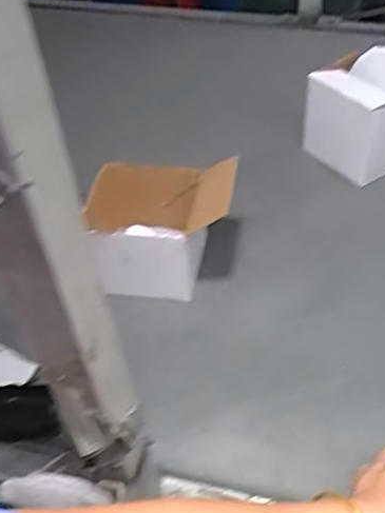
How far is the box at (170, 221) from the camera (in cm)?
71.2
